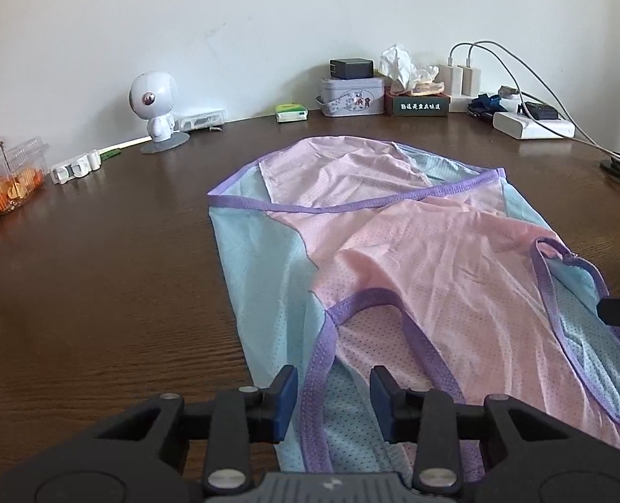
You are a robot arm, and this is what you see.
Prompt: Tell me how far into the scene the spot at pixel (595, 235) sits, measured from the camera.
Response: Maybe 0.27 metres.

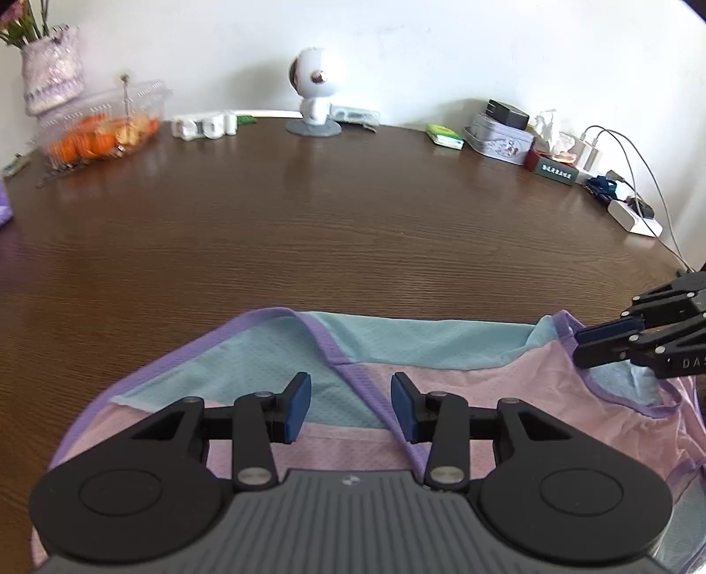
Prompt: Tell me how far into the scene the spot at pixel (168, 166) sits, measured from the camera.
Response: Maybe 0.34 metres.

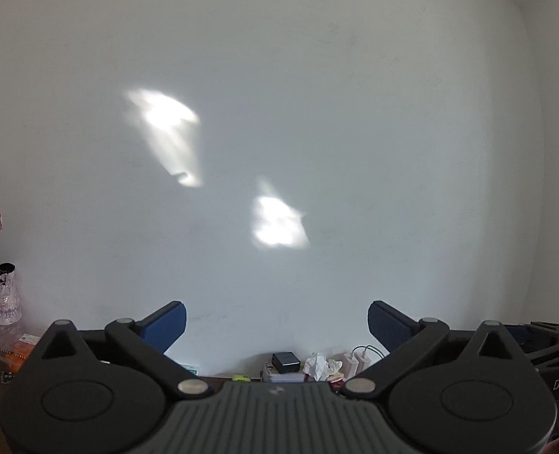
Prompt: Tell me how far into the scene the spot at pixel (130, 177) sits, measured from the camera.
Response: Maybe 0.64 metres.

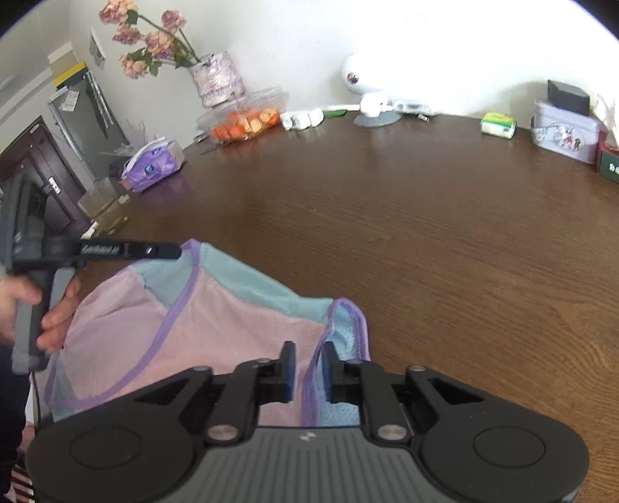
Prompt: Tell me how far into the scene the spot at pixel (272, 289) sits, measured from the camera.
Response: Maybe 0.24 metres.

